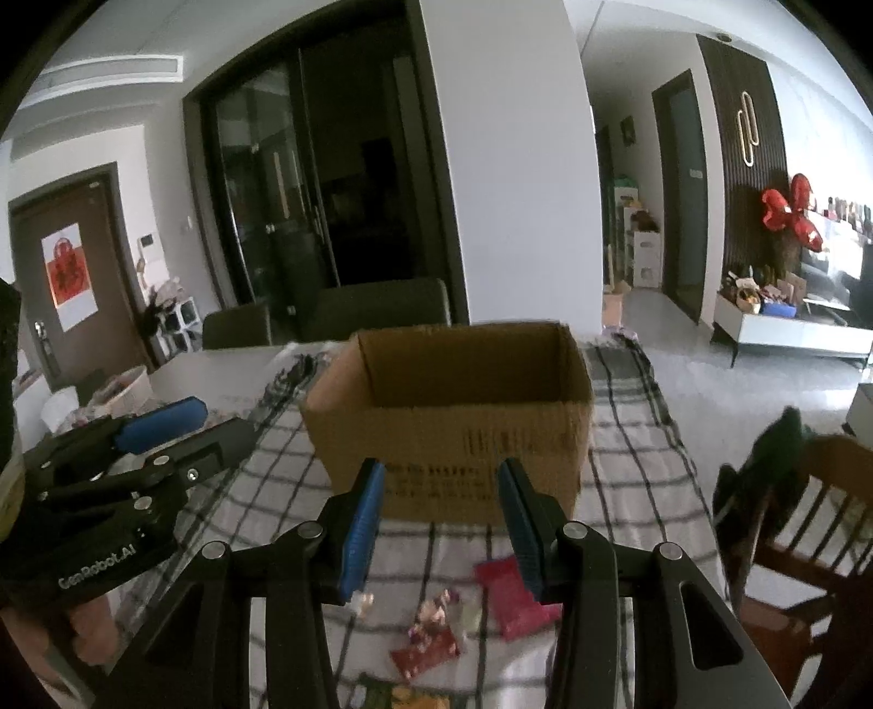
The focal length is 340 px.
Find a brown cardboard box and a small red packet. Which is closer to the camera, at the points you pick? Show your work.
Brown cardboard box: pixel (510, 380), depth: about 36.8 cm
Small red packet: pixel (519, 616), depth: about 20.7 cm
Compare the depths: 20.7 < 36.8
Closer: small red packet
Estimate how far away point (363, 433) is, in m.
0.253
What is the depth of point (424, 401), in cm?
40.3
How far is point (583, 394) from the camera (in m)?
0.243
